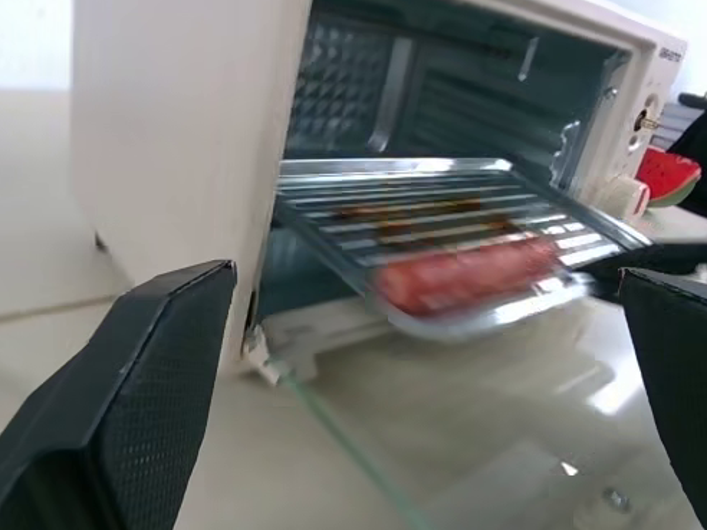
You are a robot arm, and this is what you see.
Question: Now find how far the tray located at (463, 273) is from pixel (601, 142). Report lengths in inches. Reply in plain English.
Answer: In the real scene, pixel (601, 142) and the tray located at (463, 273) are separated by 7.2 in, point to point.

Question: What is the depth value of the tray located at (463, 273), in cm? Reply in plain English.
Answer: The camera is separated from the tray located at (463, 273) by 23.6 cm.

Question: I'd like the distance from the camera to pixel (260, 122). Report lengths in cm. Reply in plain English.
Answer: In this image, the depth of pixel (260, 122) is roughly 19.1 cm.

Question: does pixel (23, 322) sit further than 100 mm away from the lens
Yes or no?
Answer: yes

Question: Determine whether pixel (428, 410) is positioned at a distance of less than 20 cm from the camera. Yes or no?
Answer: no

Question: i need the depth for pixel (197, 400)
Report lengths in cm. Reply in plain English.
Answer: From the viewpoint of this photo, pixel (197, 400) is 8.5 cm away.

